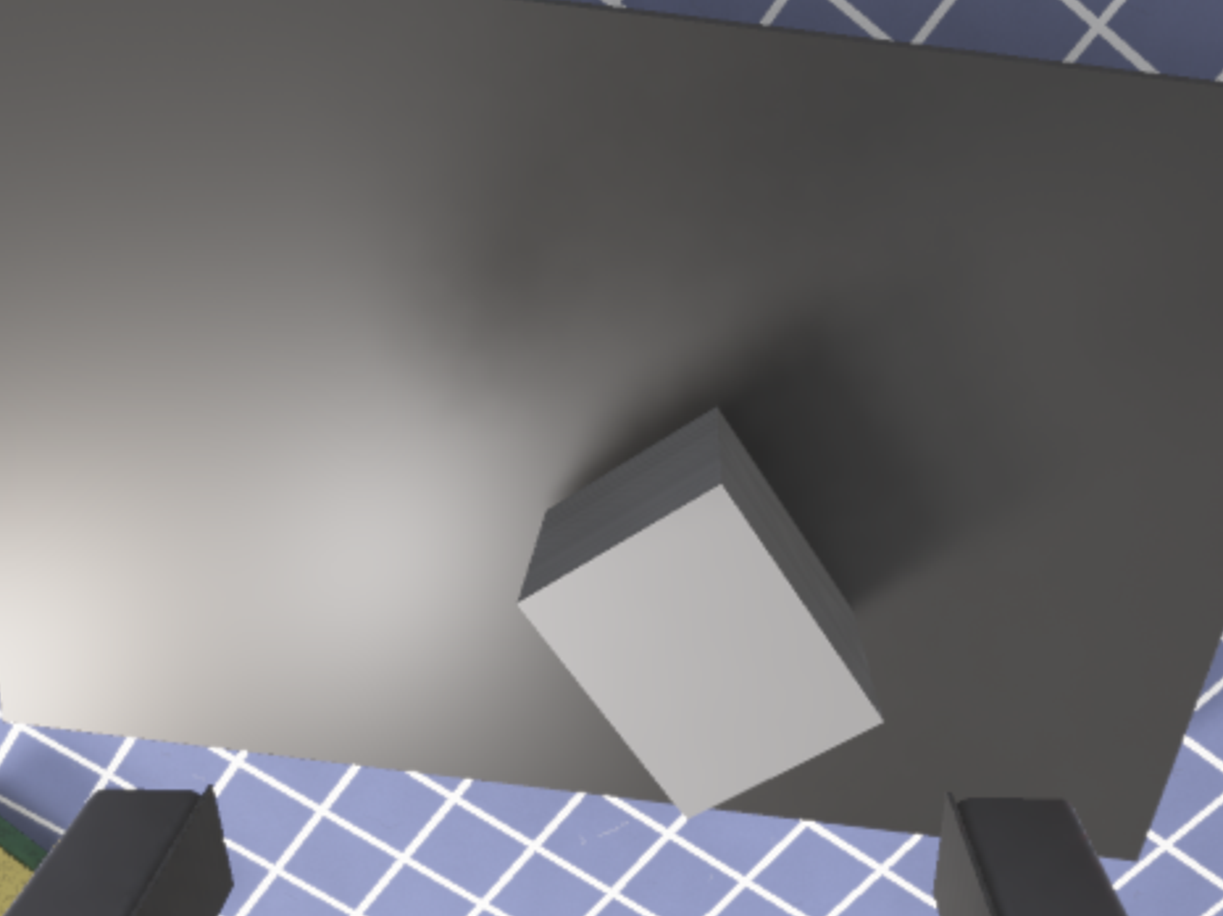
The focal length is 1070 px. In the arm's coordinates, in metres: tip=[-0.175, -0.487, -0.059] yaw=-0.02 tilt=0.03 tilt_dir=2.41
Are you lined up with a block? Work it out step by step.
Block: pixel (698, 617)
Spot straight below the gripper: (605, 656)
Offset right in the picture ≈ 0.014 m
Offset up in the picture ≈ 0.007 m
Picture right, in the arm's axes = (cos(yaw), sin(yaw)) = (cos(-0.02), sin(-0.02)) = (1.000, -0.020)
Picture up, in the arm's axes = (-sin(yaw), cos(yaw)) = (0.020, 1.000)
Move = offset right · picture right + offset up · picture up = 0.014 · (1.000, -0.020) + 0.007 · (0.020, 1.000) = (0.014, 0.007) m
New position = tip + move = (-0.175, -0.487) + (0.014, 0.007) = (-0.161, -0.480) m
Length of the move = √(0.014² + 0.007²) = 0.016 m
Lined up (within 0.02 m)? 0.016 < 0.02, so yes
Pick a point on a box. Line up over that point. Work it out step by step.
Box: pixel (551, 277)
Spot straight below the gripper: (605, 656)
Offset right in the picture ≈ -0.011 m
Offset up in the picture ≈ 0.051 m
Picture right, in the arm's axes = (cos(yaw), sin(yaw)) = (cos(-0.02), sin(-0.02)) = (1.000, -0.020)
Picture up, in the arm's axes = (-sin(yaw), cos(yaw)) = (0.020, 1.000)
Move = offset right · picture right + offset up · picture up = -0.011 · (1.000, -0.020) + 0.051 · (0.020, 1.000) = (-0.010, 0.051) m
New position = tip + move = (-0.175, -0.487) + (-0.010, 0.051) = (-0.185, -0.436) m
Length of the move = √((-0.010)² + 0.051²) = 0.052 m
Lined up already (within 0.02 m)? 0.052 ≥ 0.02, so no
